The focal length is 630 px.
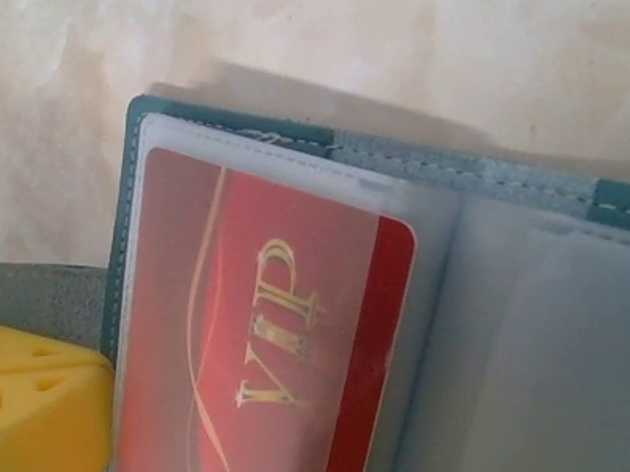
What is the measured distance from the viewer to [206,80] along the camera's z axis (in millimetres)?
128

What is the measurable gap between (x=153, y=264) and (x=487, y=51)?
0.07 metres

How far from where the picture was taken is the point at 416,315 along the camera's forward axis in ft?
0.27

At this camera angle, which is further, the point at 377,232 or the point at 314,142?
the point at 314,142

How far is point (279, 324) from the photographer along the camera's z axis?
0.308 ft

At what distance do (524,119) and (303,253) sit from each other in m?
0.04

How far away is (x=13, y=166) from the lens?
7.40 inches

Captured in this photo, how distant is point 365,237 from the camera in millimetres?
84

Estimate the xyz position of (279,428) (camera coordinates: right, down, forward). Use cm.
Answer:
(-0.6, 3.0, 9.5)

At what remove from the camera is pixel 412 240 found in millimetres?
80

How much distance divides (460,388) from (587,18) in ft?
0.16

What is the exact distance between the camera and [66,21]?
0.17 meters

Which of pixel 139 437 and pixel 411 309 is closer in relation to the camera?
pixel 411 309

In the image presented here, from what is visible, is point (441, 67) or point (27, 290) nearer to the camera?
point (441, 67)

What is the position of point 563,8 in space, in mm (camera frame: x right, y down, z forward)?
(31, -29, 82)

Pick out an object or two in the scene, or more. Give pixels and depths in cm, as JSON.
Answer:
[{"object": "red VIP card", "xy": [261, 374], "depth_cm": 9.7}]

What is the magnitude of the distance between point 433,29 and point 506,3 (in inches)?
0.44

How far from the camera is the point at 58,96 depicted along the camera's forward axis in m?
0.17
